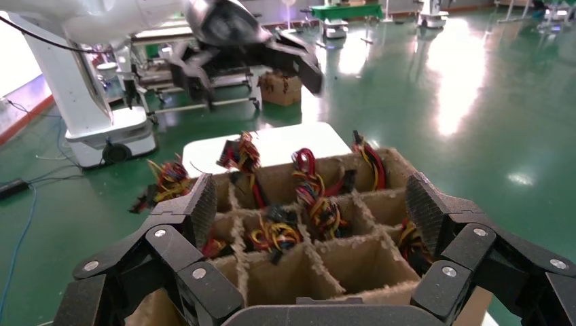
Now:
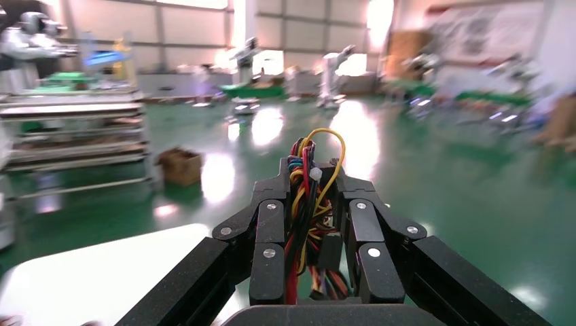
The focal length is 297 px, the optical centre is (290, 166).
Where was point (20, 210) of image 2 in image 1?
[154, 124]
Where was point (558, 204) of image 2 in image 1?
out of view
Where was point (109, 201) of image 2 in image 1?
[219, 118]
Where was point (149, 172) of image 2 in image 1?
[253, 93]
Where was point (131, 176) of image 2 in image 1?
[237, 97]
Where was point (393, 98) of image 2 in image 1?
[514, 11]
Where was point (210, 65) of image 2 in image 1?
out of view
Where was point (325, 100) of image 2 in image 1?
[425, 19]
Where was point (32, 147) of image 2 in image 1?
[157, 69]
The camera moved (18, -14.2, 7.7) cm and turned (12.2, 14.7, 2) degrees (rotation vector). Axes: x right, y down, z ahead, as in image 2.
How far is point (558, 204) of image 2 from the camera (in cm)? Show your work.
Same point in image 1: out of view, so can't triangulate
Estimated depth ≈ 306.4 cm
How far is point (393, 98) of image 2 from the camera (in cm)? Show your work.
Same point in image 1: (514, 11)
Lens distortion: small
Corrected for the turn = (514, 11) rotated by (-12.2, -14.7, -2) degrees = (397, 94)
Shift in x = 397 - 393 = 4 px, too small to triangulate
Estimated depth ≈ 831.1 cm
